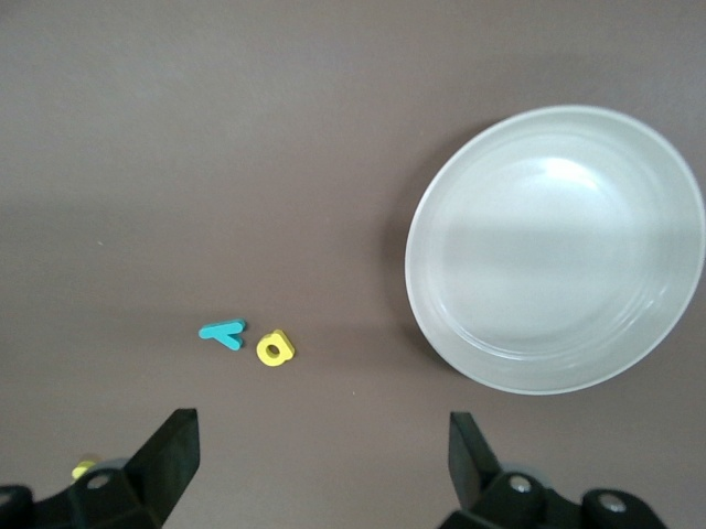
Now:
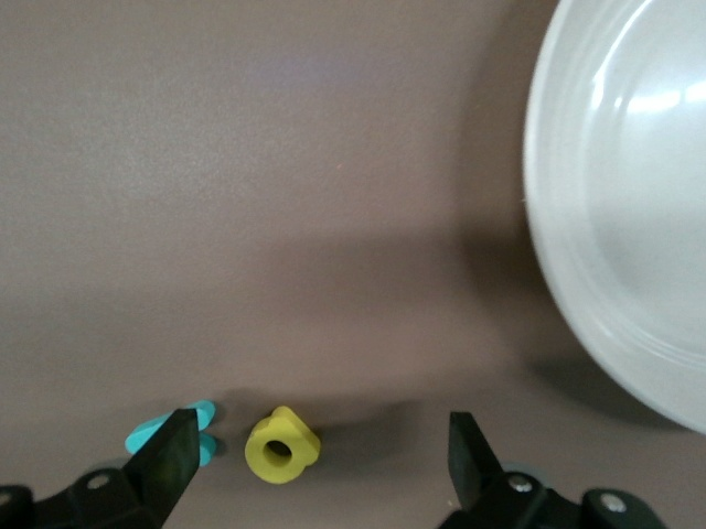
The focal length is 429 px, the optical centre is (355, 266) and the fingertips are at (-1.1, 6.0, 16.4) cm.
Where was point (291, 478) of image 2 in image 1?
[278, 364]
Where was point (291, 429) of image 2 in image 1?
[281, 341]
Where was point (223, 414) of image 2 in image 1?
[248, 327]
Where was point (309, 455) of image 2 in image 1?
[288, 354]
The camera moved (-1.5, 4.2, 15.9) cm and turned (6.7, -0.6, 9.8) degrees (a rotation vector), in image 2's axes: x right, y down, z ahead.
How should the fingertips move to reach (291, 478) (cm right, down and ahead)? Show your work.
In image 1: (278, 364)
Lens distortion: small
Corrected for the turn = (278, 364) rotated by (-6.7, 0.6, -9.8) degrees = (303, 430)
Shift in y = 430 - 478 = -48 px
Pixels from centre = 430 - 266 = 164 px
Depth = (focal length × move down - pixels from centre × move ahead) / shift = (429 × 4.2 - 164 × 15.9) / (-48) = (1801.8 - 2607.6) / (-48) = -805.8 / (-48) = 16.8 cm
Right of the camera = (x - centre x) × depth / focal length = (291 - 355) × 16.8 / 429 = -2.5 cm
Down from the camera = (y - centre y) × depth / focal length = (478 - 266) × 16.8 / 429 = 8.3 cm
Offset = (right, down, depth) - fingertips = (-2.5, 8.3, 16.8) - (-1.1, 6.0, 16.4) = (-1.4, 2.3, 0.4) cm
If I closed now, would that point be between the fingertips? no
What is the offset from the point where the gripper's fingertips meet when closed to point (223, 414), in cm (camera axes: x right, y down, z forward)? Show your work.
In image 1: (248, 327)
Lens distortion: small
Corrected for the turn = (248, 327) rotated by (-6.7, 0.6, -9.8) degrees = (267, 396)
Shift in x = 267 - 223 = 44 px
Pixels from centre = 267 - 355 = -88 px
Depth = (focal length × move right - pixels from centre × move ahead) / shift = (429 × (-1.5) - (-88) × 15.9) / 44 = (-643.5 - (-1399.2)) / 44 = 755.7 / 44 = 17.2 cm
Right of the camera = (x - centre x) × depth / focal length = (223 - 355) × 17.2 / 429 = -5.3 cm
Down from the camera = (y - centre y) × depth / focal length = (414 - 266) × 17.2 / 429 = 5.9 cm
Offset = (right, down, depth) - fingertips = (-5.3, 5.9, 17.2) - (-1.1, 6.0, 16.4) = (-4.2, -0.1, 0.8) cm
If I closed now, would that point be between the fingertips? maybe
